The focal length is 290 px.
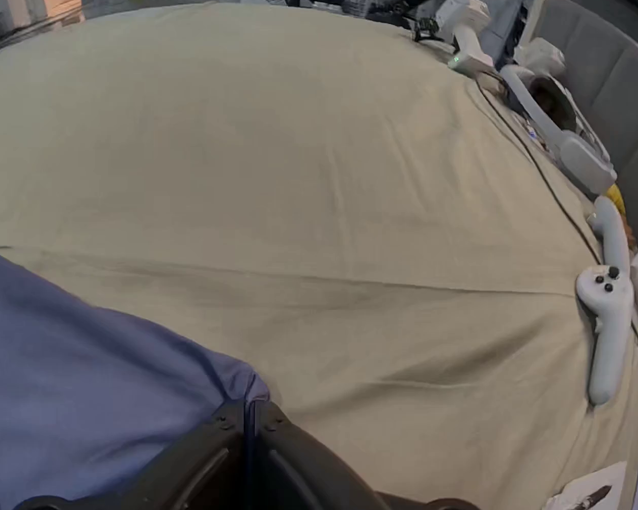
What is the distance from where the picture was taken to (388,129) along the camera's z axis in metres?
0.24

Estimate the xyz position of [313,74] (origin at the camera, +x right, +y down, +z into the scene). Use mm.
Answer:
(3, -196, 278)

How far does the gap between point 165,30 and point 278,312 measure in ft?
1.65

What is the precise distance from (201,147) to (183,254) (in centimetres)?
8.6

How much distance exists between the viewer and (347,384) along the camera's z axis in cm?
11.5

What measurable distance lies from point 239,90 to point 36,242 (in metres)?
0.20

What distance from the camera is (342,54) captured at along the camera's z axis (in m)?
0.34

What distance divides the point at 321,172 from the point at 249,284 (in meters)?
0.09

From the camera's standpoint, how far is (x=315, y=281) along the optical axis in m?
0.14

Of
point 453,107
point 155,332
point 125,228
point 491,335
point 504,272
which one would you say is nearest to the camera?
point 155,332

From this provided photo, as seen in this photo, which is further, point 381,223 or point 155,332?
point 381,223

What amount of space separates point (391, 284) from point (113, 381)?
0.14m

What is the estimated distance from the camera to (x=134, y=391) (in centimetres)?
8.4

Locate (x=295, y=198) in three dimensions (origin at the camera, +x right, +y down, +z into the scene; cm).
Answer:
(-1.3, -3.2, 16.5)

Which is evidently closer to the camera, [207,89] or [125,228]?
[125,228]

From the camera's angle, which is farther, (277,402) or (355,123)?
(355,123)

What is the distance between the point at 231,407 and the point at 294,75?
11.80 inches

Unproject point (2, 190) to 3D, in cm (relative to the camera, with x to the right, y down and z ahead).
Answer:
(-22.3, -5.6, 11.8)

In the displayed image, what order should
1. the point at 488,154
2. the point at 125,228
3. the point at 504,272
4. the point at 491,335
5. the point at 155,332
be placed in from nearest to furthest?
the point at 155,332
the point at 125,228
the point at 491,335
the point at 504,272
the point at 488,154

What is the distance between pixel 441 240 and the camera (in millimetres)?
177

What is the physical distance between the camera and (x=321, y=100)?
9.56 inches

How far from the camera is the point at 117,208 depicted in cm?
13.3

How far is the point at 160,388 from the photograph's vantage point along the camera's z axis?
0.292 feet
